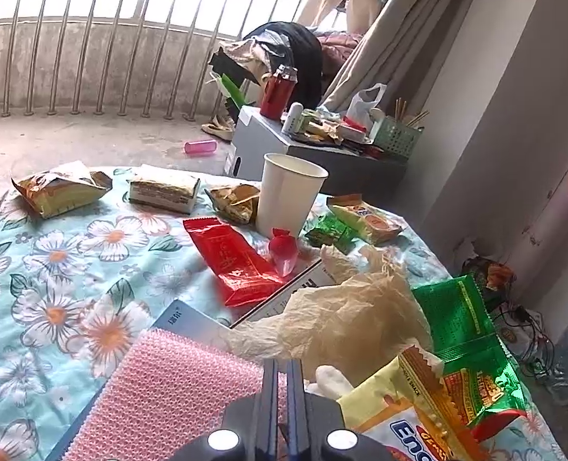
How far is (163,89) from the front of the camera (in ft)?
6.740

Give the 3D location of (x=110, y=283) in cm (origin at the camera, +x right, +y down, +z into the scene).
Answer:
(-14.2, 3.9, 26.8)

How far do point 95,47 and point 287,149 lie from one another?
152.7cm

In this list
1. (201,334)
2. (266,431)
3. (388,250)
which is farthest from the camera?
(388,250)

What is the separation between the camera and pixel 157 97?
2070mm

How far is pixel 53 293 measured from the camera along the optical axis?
24.0 cm

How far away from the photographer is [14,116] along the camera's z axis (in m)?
1.635

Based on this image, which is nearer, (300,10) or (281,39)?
(281,39)

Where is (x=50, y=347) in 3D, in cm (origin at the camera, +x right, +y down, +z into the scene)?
(-16.4, 7.5, 20.3)

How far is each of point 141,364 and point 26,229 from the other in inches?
9.61

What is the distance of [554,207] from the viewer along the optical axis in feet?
4.020

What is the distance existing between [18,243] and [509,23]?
1548 mm

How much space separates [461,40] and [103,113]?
1.951 m

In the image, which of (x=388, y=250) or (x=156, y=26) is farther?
(x=156, y=26)

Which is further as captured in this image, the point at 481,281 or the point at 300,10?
the point at 300,10

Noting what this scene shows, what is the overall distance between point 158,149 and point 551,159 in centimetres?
195.9

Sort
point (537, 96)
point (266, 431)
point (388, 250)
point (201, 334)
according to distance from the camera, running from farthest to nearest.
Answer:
point (537, 96), point (388, 250), point (201, 334), point (266, 431)

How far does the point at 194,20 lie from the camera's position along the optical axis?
1.837 meters

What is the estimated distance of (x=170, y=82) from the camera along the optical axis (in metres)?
2.044

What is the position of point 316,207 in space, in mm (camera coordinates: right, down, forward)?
(46, -34, 515)

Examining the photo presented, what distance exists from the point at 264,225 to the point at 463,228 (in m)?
1.465

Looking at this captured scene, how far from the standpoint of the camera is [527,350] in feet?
3.979

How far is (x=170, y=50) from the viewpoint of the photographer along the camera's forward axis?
1.913 m
